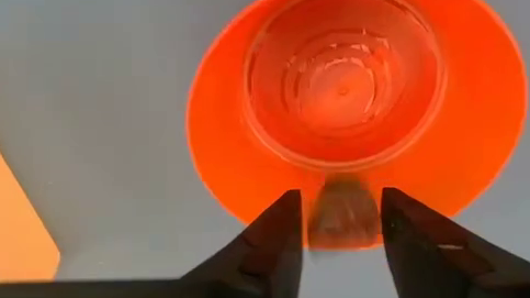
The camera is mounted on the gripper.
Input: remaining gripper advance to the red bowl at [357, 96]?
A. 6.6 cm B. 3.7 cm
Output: A. 6.6 cm
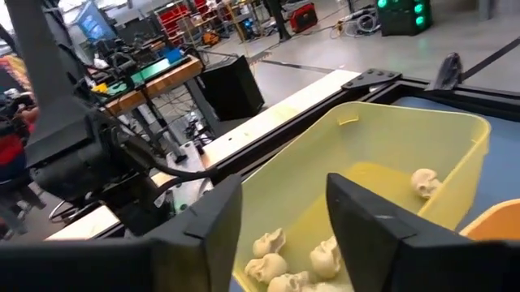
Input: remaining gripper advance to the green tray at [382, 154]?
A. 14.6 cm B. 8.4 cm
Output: A. 14.6 cm
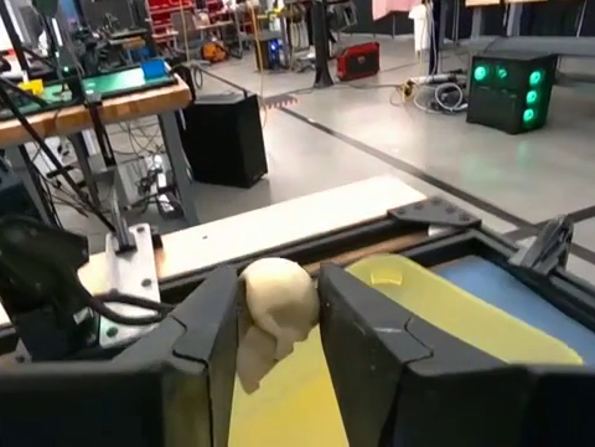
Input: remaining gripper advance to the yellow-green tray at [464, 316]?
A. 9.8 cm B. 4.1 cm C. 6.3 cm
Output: A. 9.8 cm
